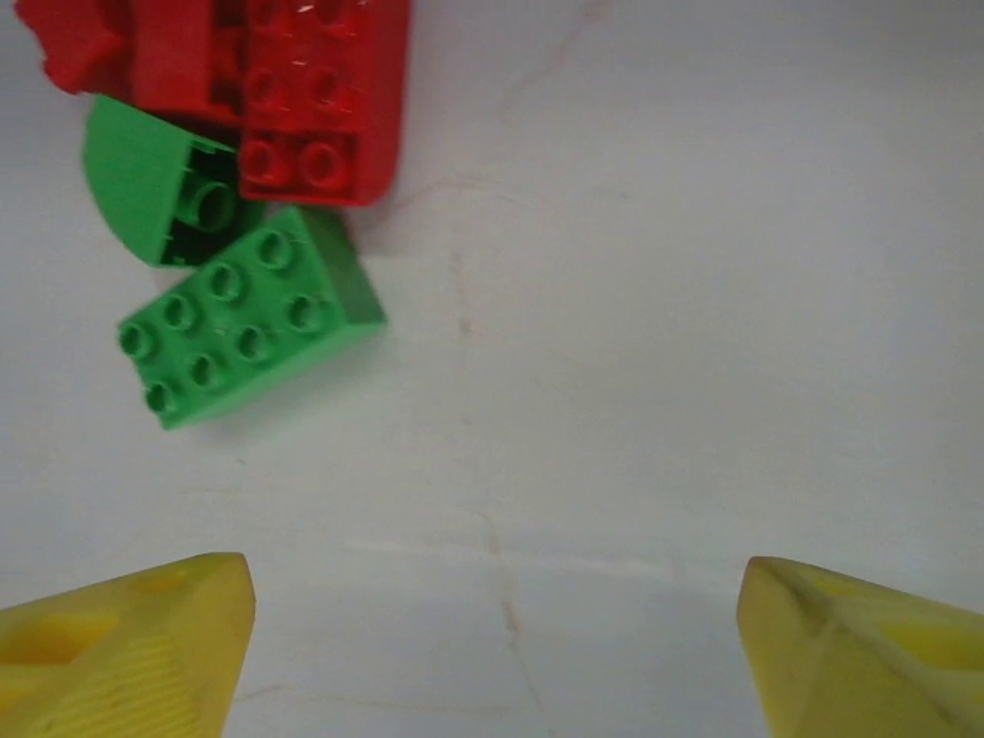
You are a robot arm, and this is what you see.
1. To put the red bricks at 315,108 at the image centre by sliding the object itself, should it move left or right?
right
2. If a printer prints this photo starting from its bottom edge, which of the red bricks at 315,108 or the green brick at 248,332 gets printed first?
the green brick
